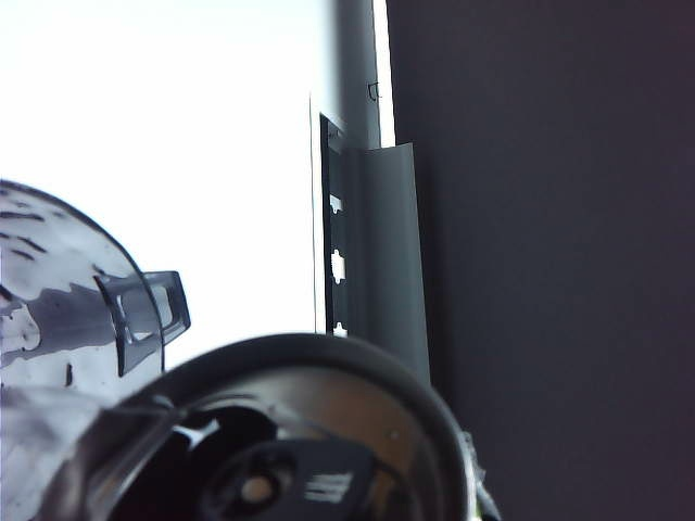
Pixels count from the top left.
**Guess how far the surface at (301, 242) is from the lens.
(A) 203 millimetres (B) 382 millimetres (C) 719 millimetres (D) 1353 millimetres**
(B)

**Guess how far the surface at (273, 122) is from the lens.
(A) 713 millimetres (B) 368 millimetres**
(B)

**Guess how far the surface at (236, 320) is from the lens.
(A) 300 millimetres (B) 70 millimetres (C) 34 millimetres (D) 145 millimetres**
(A)

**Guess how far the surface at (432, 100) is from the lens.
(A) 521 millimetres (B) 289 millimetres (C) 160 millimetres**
(A)

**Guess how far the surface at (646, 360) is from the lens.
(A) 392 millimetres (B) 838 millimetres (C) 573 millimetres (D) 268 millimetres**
(A)

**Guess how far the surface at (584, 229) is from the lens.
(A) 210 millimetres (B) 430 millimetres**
(B)

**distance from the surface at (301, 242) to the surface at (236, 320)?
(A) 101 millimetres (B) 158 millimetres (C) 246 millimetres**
(A)

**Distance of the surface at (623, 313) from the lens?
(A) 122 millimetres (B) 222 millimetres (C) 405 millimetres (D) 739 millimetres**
(C)

